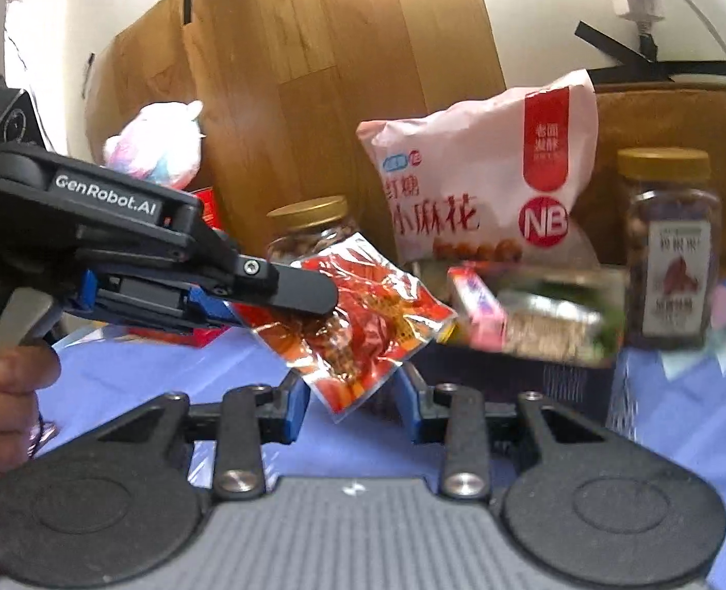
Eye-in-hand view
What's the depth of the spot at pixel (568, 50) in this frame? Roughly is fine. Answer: 11 inches
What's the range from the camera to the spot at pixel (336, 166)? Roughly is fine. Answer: 17 inches
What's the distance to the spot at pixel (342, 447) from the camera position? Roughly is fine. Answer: 10 inches
